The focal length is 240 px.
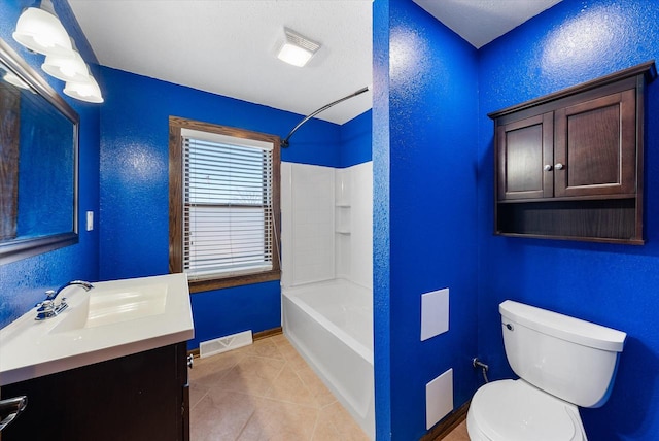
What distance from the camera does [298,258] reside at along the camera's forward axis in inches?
111

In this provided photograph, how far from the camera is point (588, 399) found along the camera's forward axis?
110 centimetres

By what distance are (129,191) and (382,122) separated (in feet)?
6.77

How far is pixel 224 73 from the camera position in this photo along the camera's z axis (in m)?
2.01

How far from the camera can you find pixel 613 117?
1063 mm

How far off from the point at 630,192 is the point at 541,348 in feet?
2.71

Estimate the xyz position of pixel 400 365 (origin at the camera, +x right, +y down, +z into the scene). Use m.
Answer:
(0.37, 0.75, 1.25)

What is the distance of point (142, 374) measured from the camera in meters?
0.83

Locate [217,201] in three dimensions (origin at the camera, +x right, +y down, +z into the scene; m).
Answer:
(-1.11, -0.19, 2.41)

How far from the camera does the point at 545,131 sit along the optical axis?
1258 millimetres

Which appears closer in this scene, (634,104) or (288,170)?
(634,104)

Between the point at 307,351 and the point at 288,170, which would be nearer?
the point at 307,351

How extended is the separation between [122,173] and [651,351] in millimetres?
3368

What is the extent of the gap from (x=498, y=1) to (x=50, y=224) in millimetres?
2511

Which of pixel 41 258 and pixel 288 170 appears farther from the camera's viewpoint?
pixel 288 170

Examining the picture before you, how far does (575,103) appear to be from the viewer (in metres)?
1.16

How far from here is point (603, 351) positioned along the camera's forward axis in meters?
1.07

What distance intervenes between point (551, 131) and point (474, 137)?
1.43ft

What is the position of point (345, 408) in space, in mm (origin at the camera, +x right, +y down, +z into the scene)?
(110, 1295, 1666)

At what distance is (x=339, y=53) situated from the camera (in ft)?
5.73

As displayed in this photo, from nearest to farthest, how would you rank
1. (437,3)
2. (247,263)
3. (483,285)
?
(437,3), (483,285), (247,263)

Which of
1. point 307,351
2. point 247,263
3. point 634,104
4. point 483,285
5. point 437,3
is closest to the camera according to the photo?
point 634,104

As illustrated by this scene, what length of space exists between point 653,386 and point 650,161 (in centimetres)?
101
